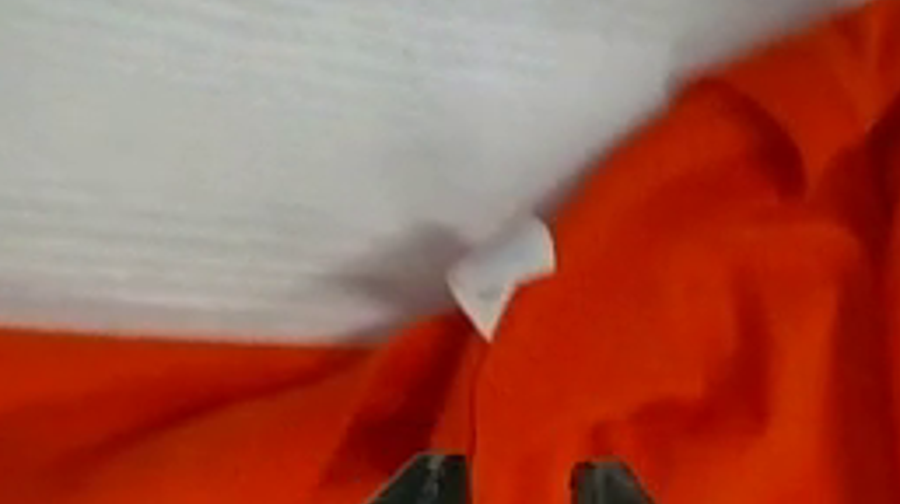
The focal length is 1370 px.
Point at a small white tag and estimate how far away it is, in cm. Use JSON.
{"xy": [499, 274], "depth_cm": 29.8}
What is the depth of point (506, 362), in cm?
32.2
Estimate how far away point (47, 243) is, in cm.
27.5
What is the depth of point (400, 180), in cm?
31.0
